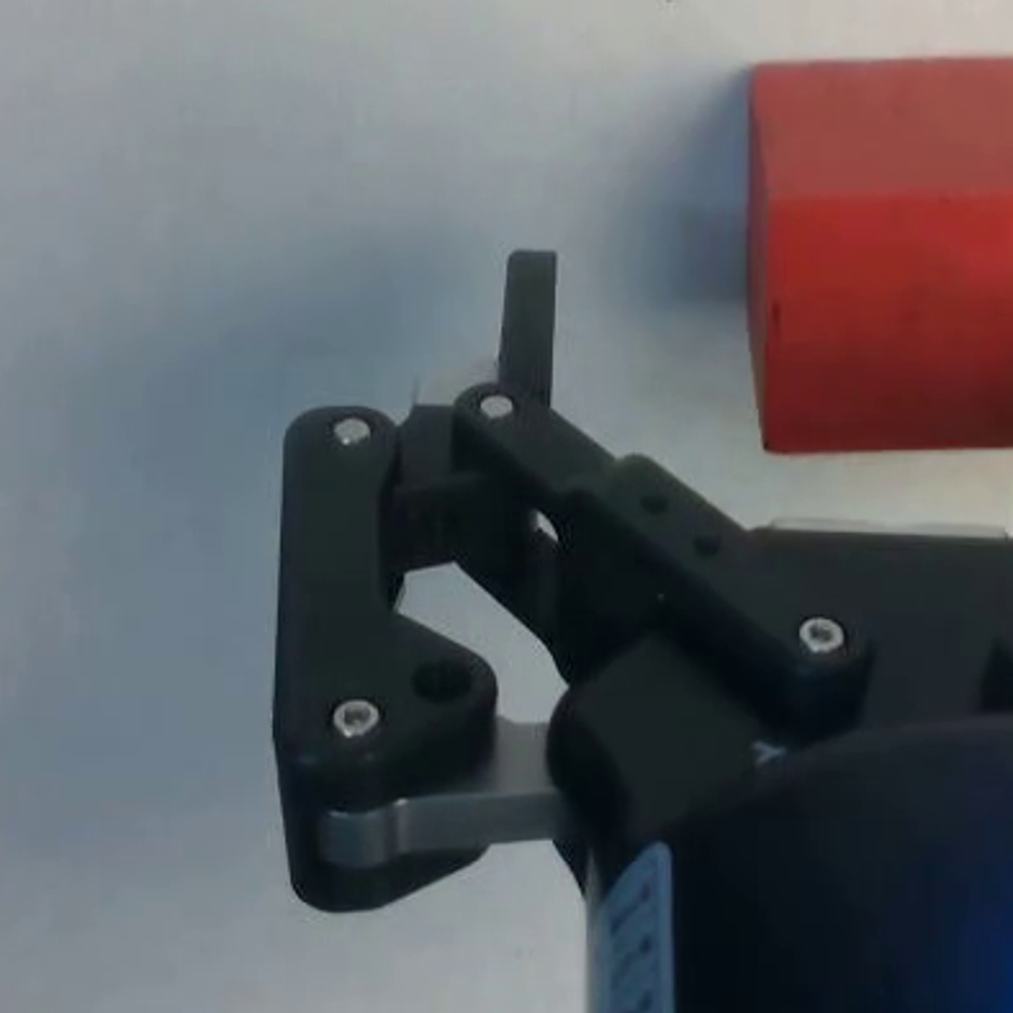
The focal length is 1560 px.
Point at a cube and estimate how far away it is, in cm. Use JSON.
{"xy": [911, 250], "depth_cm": 23.6}
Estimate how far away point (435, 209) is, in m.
0.289
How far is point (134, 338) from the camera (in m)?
0.307
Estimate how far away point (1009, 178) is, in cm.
23.2
